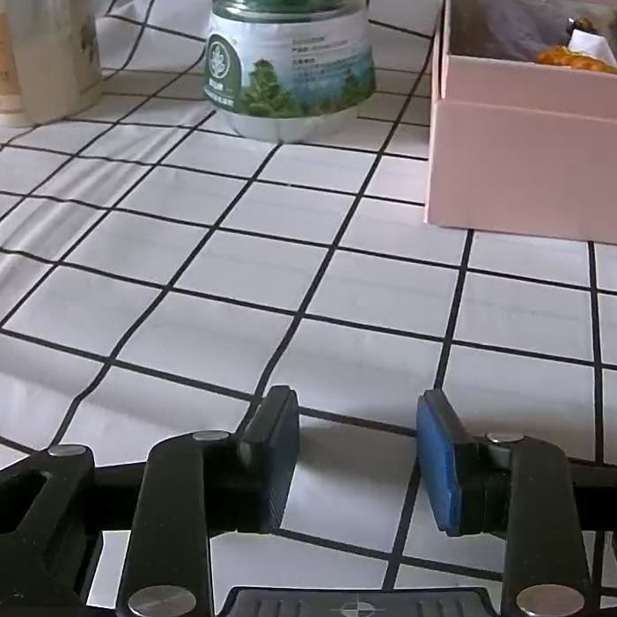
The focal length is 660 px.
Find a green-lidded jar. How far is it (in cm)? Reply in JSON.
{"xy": [287, 38], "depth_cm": 28.2}
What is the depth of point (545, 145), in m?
0.23
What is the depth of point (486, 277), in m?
0.23
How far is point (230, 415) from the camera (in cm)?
17.3
